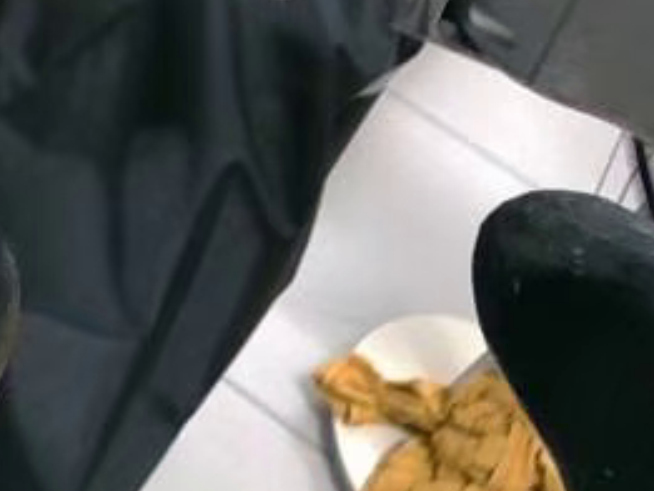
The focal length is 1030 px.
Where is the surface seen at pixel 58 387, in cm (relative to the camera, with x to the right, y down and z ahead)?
(-6.1, 3.3, 23.8)

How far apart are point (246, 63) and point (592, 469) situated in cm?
24.2

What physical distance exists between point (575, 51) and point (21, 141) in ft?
0.455

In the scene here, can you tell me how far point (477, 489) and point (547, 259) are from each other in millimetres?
879

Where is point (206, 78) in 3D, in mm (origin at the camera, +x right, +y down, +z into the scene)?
(-35, -48, 304)

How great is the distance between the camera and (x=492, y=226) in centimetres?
10.5

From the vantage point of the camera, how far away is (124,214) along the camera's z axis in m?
0.269

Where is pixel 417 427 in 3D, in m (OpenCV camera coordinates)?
(0.078, 0.161, 0.968)

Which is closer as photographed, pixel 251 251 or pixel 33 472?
pixel 33 472

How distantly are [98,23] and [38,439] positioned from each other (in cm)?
12.4

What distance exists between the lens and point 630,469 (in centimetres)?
8.1

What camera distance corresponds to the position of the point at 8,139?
0.849ft

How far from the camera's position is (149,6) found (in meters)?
0.305

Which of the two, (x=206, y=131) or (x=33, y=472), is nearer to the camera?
(x=33, y=472)

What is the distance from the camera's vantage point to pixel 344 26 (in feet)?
1.135

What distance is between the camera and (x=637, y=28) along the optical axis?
0.190 m

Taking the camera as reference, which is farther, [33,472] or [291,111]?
[291,111]

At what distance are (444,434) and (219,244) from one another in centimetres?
69.5

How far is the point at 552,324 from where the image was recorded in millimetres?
94

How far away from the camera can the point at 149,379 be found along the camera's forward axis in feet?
0.830

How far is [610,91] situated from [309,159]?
13.1 centimetres
